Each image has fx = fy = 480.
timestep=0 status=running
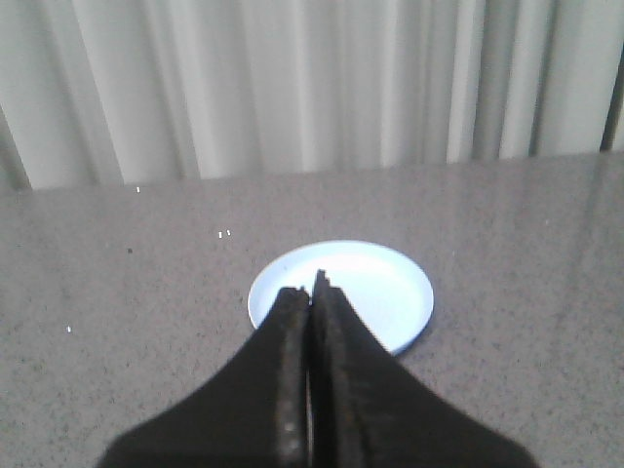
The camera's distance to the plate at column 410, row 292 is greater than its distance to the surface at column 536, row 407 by 124 millimetres.
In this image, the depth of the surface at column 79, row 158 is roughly 784 millimetres.
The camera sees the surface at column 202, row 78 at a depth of 700 millimetres.
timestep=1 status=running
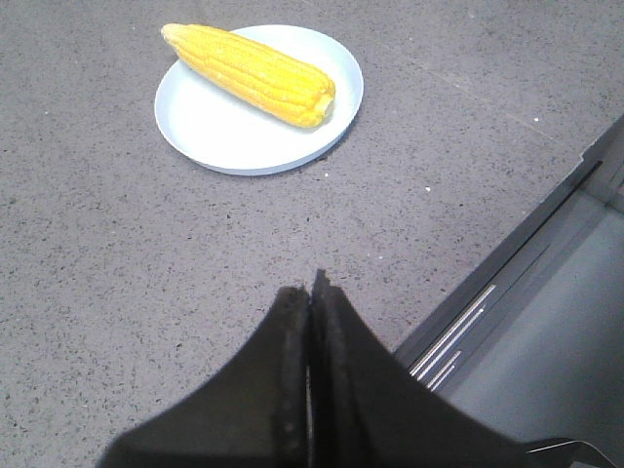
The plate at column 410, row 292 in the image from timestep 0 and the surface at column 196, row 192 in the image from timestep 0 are 399 millimetres apart.
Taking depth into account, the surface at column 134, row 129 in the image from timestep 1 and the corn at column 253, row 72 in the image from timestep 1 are 124 millimetres apart.
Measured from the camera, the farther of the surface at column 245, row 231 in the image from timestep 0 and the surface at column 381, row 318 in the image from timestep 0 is the surface at column 245, row 231 in the image from timestep 0.
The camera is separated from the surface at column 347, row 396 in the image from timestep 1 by 73 millimetres.
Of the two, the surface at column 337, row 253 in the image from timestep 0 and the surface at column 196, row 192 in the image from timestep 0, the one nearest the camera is the surface at column 337, row 253 in the image from timestep 0.
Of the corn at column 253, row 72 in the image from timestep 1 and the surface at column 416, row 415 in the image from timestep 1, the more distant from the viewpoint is the corn at column 253, row 72 in the image from timestep 1.
